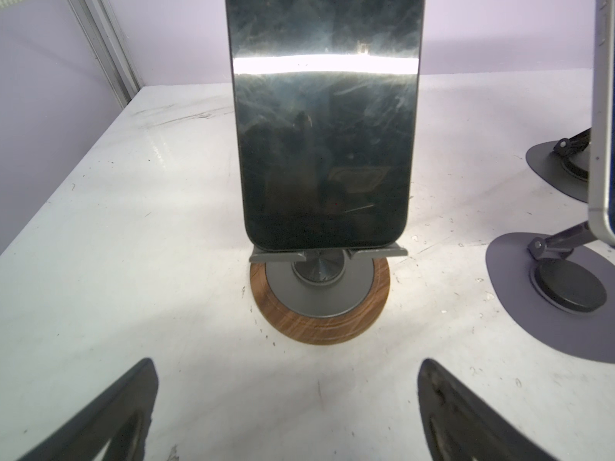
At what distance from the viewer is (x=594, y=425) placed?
0.135 meters

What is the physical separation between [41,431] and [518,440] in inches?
8.04

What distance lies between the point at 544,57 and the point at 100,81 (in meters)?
0.634

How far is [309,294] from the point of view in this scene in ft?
0.536

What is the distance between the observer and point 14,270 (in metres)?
0.184

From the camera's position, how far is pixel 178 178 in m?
0.245

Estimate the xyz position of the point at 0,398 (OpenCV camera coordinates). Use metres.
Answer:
(-0.172, 0.089, 0.135)

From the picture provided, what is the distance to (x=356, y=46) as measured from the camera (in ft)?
0.317

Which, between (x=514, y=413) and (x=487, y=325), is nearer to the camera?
(x=514, y=413)

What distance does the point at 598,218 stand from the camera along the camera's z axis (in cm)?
11.7

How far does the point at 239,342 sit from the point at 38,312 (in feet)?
0.467

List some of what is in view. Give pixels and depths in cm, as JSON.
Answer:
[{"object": "lilac wall", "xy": [6, 100], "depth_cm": 23.7}, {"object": "metal post", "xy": [107, 52], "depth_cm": 34.9}, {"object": "grey disc stand", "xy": [574, 319], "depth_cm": 16.4}, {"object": "white table", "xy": [87, 259], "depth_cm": 19.0}, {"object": "black phone", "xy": [326, 131], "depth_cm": 10.4}]

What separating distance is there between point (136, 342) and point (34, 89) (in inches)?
12.08

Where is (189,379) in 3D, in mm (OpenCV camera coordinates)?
(-67, 78, 142)

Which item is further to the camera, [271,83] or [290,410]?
[290,410]

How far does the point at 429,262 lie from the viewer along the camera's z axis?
0.618 ft

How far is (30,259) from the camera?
190mm

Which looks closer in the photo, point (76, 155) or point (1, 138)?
point (1, 138)
